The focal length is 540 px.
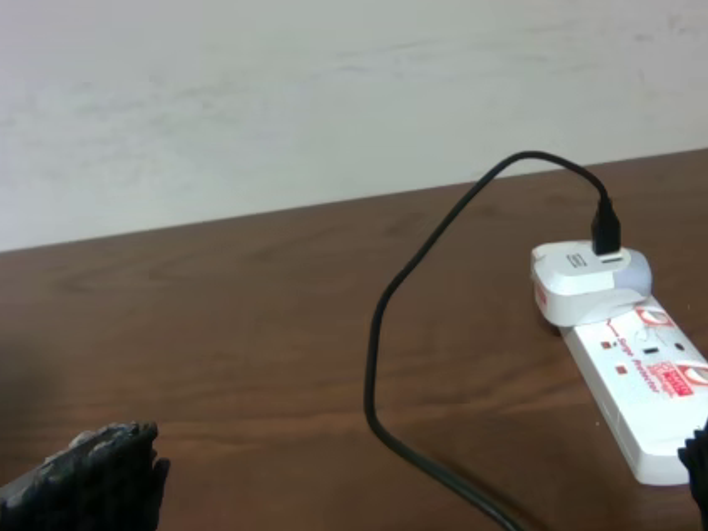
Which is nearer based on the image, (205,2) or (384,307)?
(384,307)

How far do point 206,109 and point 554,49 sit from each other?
359 mm

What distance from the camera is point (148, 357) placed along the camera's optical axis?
0.43 metres

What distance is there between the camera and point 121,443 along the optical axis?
9.2cm

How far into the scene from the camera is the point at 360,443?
0.31 meters

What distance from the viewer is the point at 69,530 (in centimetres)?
7.7

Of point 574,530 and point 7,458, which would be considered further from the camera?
point 7,458

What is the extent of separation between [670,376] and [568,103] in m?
0.37

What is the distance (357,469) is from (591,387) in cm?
14.1

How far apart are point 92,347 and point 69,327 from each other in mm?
53

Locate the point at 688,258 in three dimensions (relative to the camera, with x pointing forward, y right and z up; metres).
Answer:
(0.391, 0.258, 0.005)

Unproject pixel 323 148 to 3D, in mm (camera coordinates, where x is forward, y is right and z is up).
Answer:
(590, -30, 125)

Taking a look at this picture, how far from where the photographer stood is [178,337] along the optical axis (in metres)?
0.45

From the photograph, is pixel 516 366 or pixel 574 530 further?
pixel 516 366

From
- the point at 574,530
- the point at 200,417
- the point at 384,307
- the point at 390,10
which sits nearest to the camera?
the point at 574,530

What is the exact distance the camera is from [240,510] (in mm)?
292

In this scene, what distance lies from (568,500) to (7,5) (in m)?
0.62

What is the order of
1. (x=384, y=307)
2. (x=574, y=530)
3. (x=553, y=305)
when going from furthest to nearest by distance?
(x=384, y=307) → (x=553, y=305) → (x=574, y=530)

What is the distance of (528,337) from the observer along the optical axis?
357mm

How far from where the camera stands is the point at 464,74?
0.55 meters

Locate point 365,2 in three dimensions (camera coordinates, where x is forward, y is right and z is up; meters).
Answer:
(0.517, 0.013, 0.249)

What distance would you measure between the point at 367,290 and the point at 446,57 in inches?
10.16

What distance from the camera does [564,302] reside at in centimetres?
31.8
